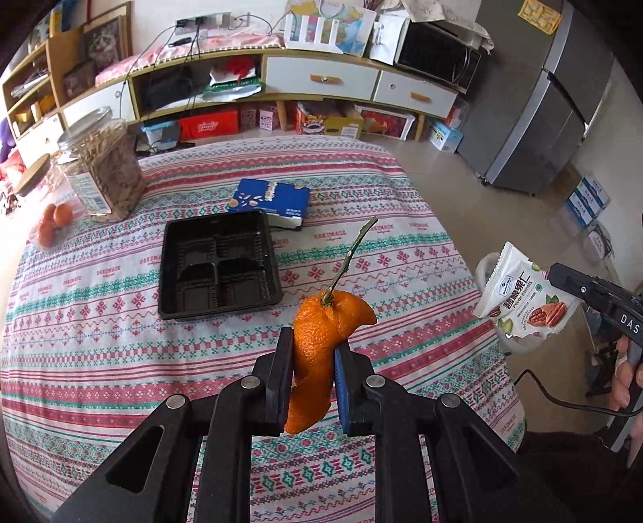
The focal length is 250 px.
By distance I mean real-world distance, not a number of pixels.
distance from the spot at (144,116) to the spot at (203,149): 72cm.
line length the spot at (143,313) to the orange peel at (317,350): 20cm.
the orange peel at (317,350) z distance from camera: 10cm.
camera-to-spot at (247,361) distance: 20cm.
the spot at (313,351) distance to camera: 10cm.
